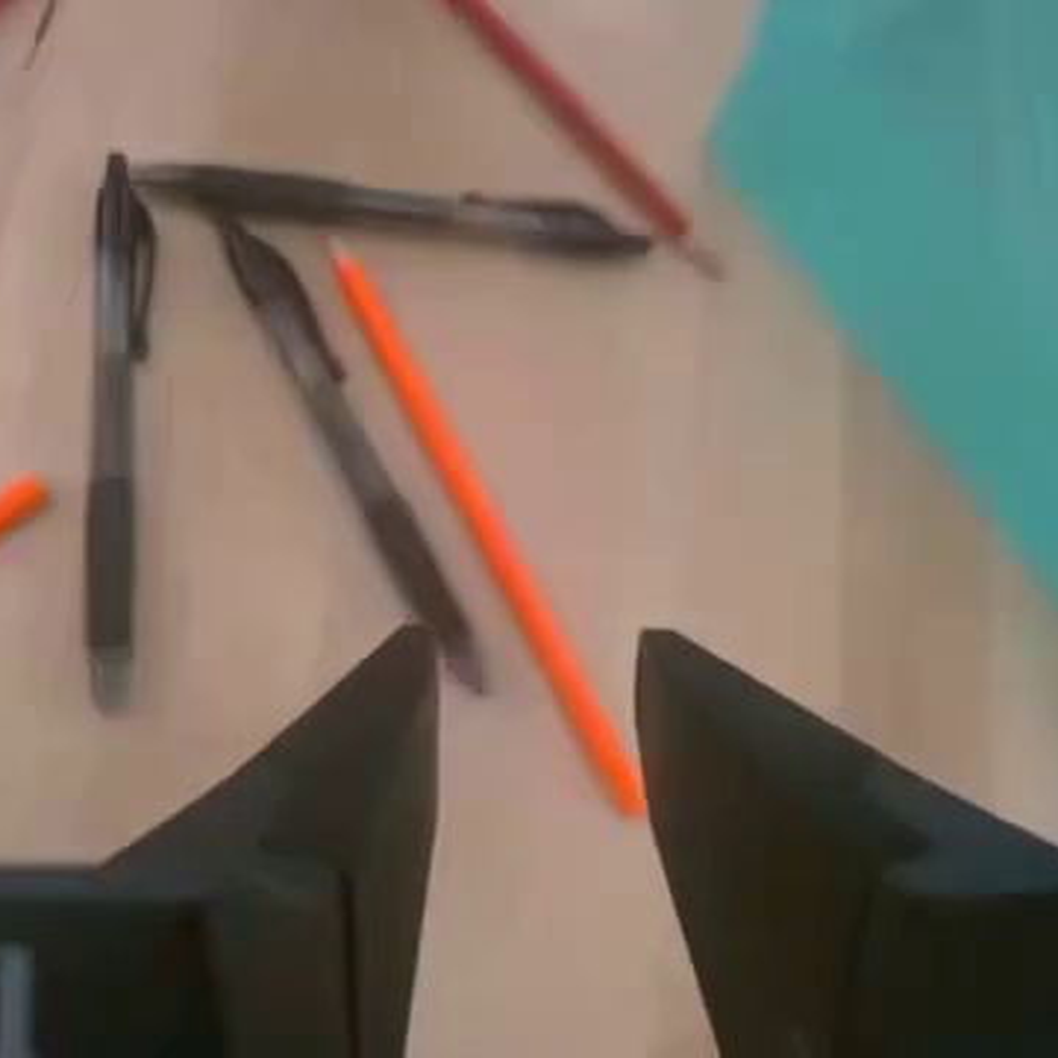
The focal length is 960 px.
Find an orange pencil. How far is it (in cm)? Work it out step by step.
Pixel: (436, 430)
Edge pixels: (332, 238), (638, 811)
Size in the image = sqrt((638 - 332)^2 + (811 - 238)^2) = 650 px
Actual size ≈ 16.9 cm
Depth = focal length * actual size / size in the image = 960 * 16.9 / 650 = 25.0 cm
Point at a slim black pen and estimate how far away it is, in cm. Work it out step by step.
Pixel: (121, 224)
Edge pixels: (110, 709), (126, 178)
Size in the image = sqrt((126 - 110)^2 + (709 - 178)^2) = 531 px
Actual size ≈ 13.5 cm
Depth = focal length * actual size / size in the image = 960 * 13.5 / 531 = 24.4 cm
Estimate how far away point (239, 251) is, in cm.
25.0
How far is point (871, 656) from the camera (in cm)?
26.1
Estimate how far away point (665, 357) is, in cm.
27.1
